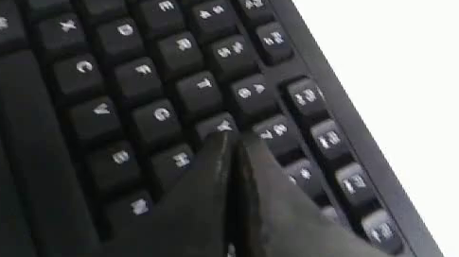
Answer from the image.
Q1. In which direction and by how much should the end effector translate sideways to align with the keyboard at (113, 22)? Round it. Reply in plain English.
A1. 5 centimetres left to line up with the keyboard at (113, 22).

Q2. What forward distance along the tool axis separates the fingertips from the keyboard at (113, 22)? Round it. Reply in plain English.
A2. Approx. 8 centimetres.

